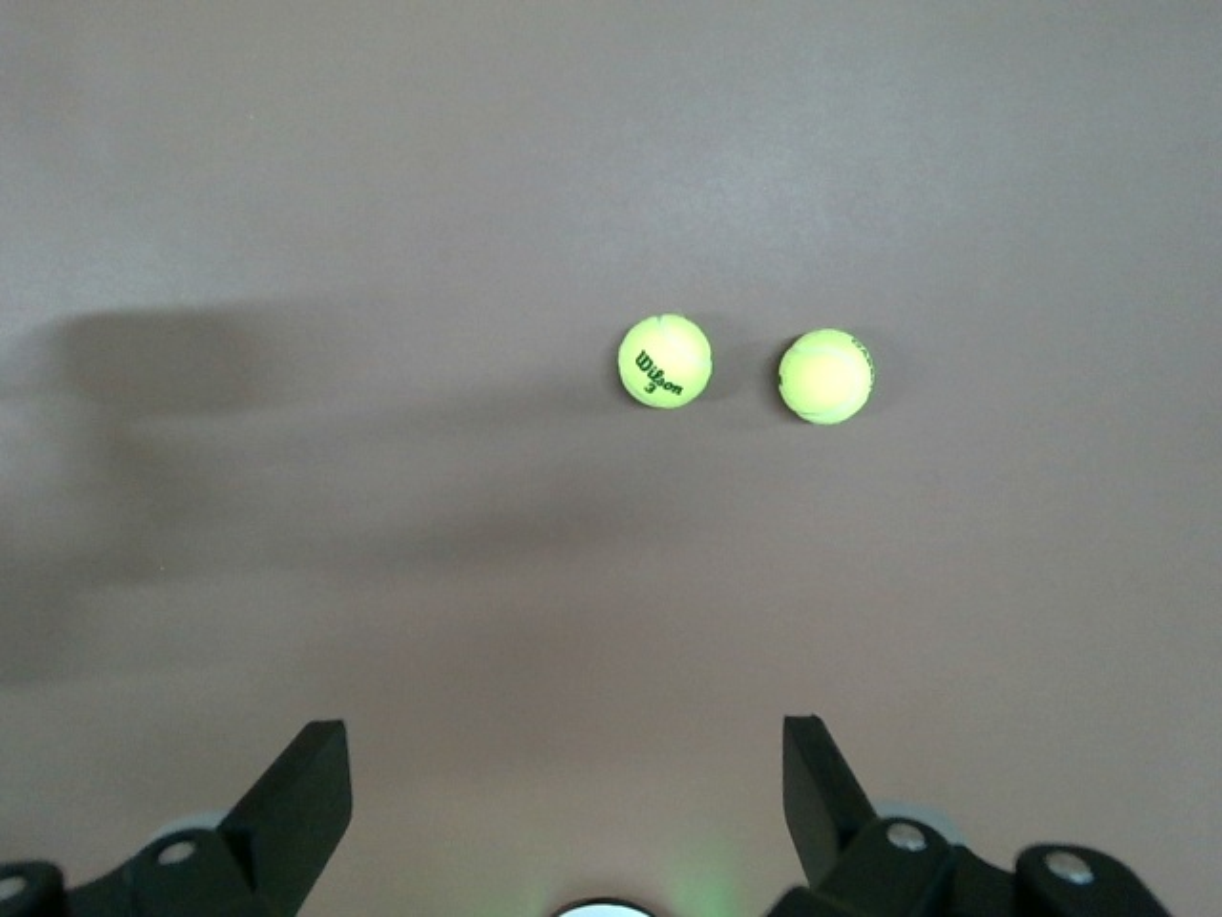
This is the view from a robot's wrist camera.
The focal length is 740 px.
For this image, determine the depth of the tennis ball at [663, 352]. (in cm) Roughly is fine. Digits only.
51
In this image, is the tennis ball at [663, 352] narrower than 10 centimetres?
yes
